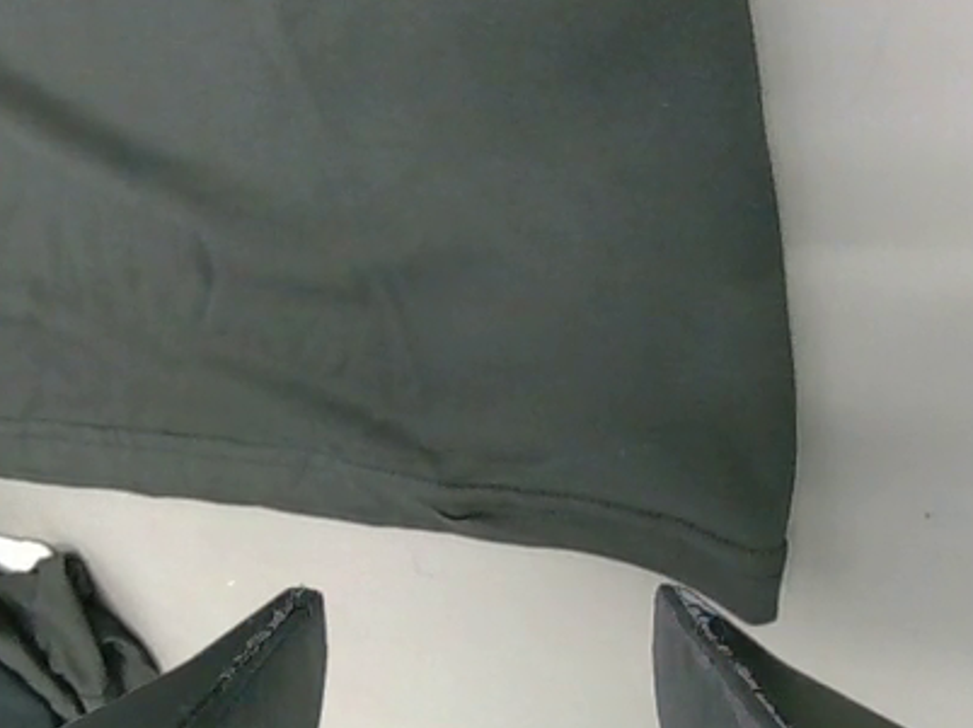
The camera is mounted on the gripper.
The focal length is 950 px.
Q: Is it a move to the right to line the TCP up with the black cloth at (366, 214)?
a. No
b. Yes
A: a
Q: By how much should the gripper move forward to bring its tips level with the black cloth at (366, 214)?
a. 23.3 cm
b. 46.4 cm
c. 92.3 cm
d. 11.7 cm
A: d
